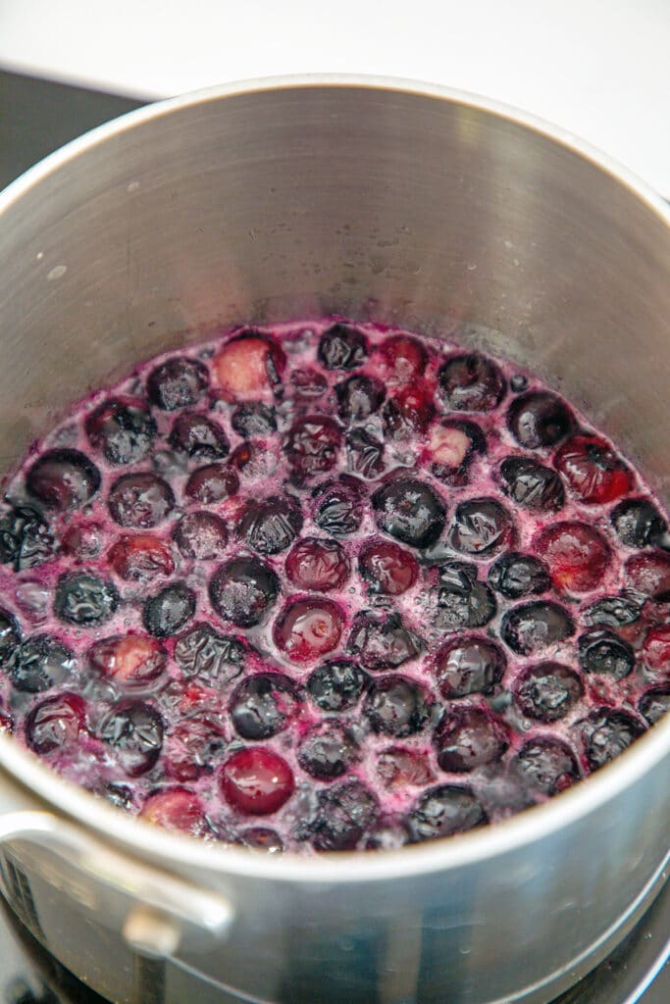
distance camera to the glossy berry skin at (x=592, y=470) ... 36.6 cm
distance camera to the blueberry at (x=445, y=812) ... 31.3 cm
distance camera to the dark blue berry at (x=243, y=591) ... 34.8 cm
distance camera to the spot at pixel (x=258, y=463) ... 37.2 cm
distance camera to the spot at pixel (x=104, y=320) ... 36.5 cm
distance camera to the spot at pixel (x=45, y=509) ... 36.4 cm
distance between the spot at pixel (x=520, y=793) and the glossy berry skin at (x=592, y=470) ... 7.7 cm
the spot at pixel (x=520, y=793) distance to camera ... 32.0 cm
